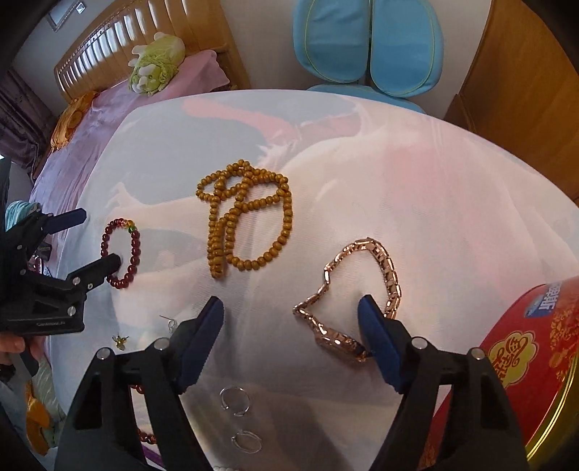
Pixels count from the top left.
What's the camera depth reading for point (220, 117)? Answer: The depth is 180mm.
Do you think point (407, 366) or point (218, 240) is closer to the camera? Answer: Point (407, 366) is the nearer one.
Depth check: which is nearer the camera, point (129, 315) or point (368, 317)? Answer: The closer one is point (368, 317).
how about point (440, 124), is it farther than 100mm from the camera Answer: yep
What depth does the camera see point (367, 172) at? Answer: Point (367, 172) sits about 144mm away.
